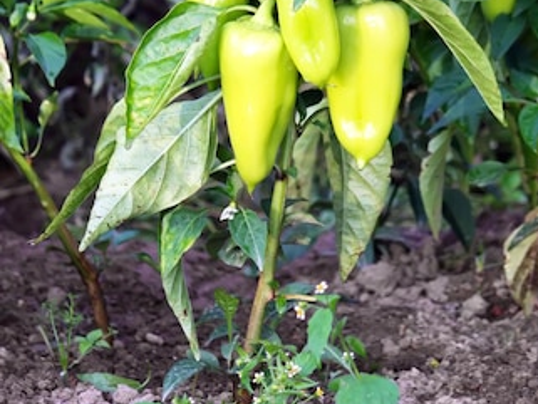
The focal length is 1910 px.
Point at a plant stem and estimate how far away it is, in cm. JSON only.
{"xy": [270, 247], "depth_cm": 124.2}
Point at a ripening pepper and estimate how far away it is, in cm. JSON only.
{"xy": [257, 91], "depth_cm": 115.2}
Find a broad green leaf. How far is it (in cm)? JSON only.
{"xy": [156, 166], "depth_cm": 119.0}
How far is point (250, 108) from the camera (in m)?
1.155
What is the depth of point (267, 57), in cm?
114.7
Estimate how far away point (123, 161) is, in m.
1.188
